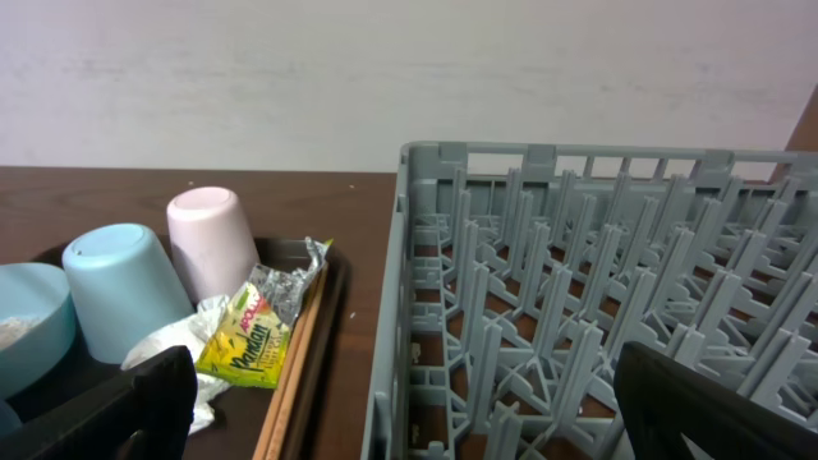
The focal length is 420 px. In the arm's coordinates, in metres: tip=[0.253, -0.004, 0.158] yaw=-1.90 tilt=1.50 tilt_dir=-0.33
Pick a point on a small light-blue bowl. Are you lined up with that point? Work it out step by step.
Small light-blue bowl: at (35, 295)
Going straight down, the gripper lands: below the image
Gap right in the image ≈ -0.305 m
Gap up in the image ≈ 0.199 m
Image right, in the arm's axes = (cos(yaw), sin(yaw)) = (cos(-1.90), sin(-1.90)) = (-0.323, -0.946)
Image up, in the arm's axes = (-sin(yaw), cos(yaw)) = (0.946, -0.323)
Move = gap right * image right + gap up * image up = -0.305 * (-0.323, -0.946) + 0.199 * (0.946, -0.323) = (0.287, 0.224) m
New position = tip + move = (0.253, -0.004) + (0.287, 0.224) = (0.540, 0.220) m
Distance to move = sqrt(0.287^2 + 0.224^2) = 0.364 m
Lined up (within 0.02 m)? 0.364 >= 0.02, so no
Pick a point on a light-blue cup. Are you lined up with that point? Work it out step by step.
Light-blue cup: at (129, 295)
Going straight down, the gripper lands: below the image
Gap right in the image ≈ -0.192 m
Gap up in the image ≈ 0.159 m
Image right, in the arm's axes = (cos(yaw), sin(yaw)) = (cos(-1.90), sin(-1.90)) = (-0.323, -0.946)
Image up, in the arm's axes = (-sin(yaw), cos(yaw)) = (0.946, -0.323)
Move = gap right * image right + gap up * image up = -0.192 * (-0.323, -0.946) + 0.159 * (0.946, -0.323) = (0.212, 0.130) m
New position = tip + move = (0.253, -0.004) + (0.212, 0.130) = (0.465, 0.126) m
Distance to move = sqrt(0.212^2 + 0.130^2) = 0.249 m
Lined up (within 0.02 m)? 0.249 >= 0.02, so no
